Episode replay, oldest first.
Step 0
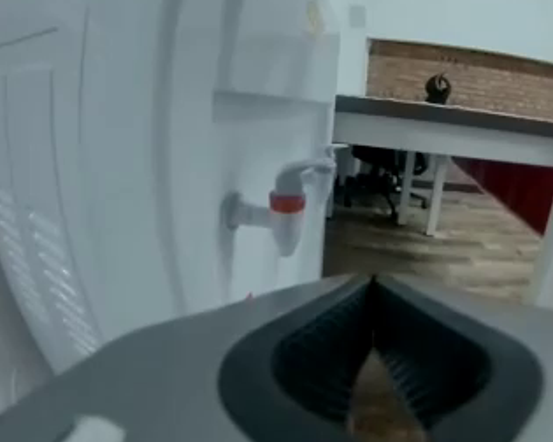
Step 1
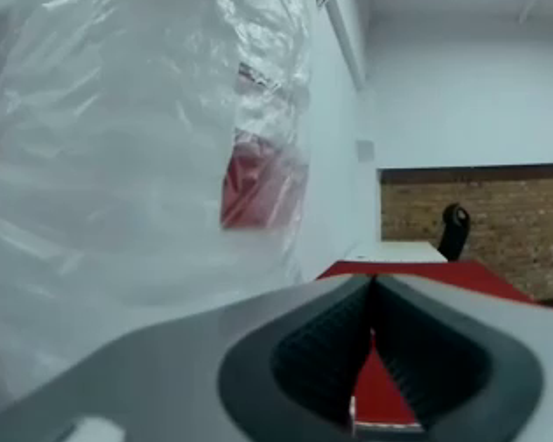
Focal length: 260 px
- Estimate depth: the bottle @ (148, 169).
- Depth: 0.13 m.
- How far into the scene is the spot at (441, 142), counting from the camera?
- 1.76 m from the camera.
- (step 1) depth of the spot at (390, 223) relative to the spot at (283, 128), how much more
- The spot at (390, 223) is farther by 1.95 m.
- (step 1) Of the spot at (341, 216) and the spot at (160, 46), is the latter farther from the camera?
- Nope
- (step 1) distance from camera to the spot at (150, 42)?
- I'd estimate 0.12 m.
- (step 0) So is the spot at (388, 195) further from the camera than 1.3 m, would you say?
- Yep
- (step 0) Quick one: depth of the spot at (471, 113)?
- 0.25 m.
